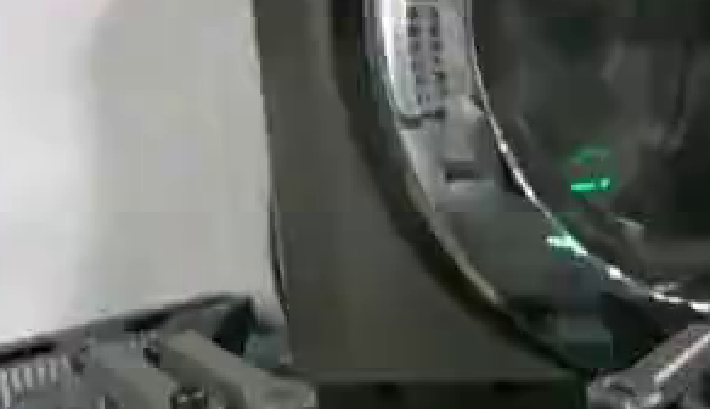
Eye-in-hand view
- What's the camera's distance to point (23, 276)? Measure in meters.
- About 1.32 m.
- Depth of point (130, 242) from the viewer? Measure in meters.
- Around 1.32 m.
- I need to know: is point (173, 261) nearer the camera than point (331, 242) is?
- No
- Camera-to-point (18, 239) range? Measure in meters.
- It's 1.31 m away.
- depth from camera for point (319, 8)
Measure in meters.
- 0.53 m.
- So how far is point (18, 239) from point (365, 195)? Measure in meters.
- Somewhere around 0.93 m.
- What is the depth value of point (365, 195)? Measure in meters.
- Close to 0.55 m.
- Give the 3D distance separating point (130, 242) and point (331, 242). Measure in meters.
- Looks like 0.83 m.
